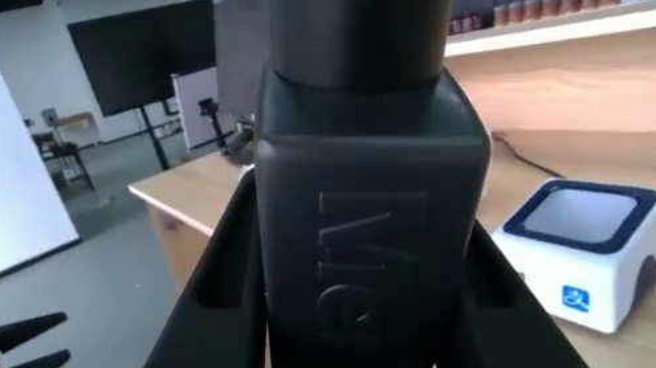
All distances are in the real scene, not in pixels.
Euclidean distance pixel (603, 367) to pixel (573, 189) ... 5.8 in
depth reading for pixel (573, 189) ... 15.1 in
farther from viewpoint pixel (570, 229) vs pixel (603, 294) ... Pixel (570, 229)
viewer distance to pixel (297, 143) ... 2.6 in
